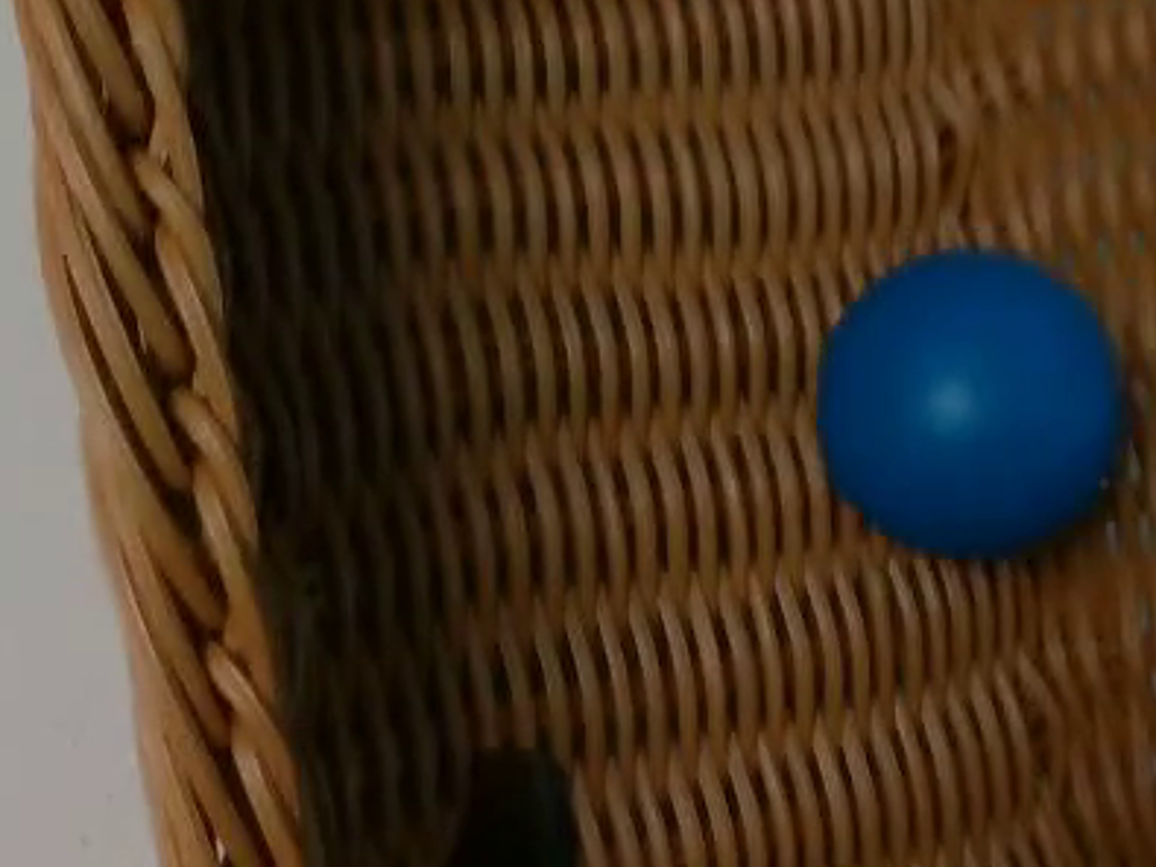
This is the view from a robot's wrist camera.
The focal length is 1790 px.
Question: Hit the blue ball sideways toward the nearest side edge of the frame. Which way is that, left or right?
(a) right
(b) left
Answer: (a)

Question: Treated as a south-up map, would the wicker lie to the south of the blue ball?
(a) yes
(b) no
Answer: (a)

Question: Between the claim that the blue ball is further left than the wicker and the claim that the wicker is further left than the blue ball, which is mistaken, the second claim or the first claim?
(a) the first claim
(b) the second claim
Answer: (a)

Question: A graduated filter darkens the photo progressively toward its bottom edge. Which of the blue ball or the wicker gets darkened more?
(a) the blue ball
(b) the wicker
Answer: (a)

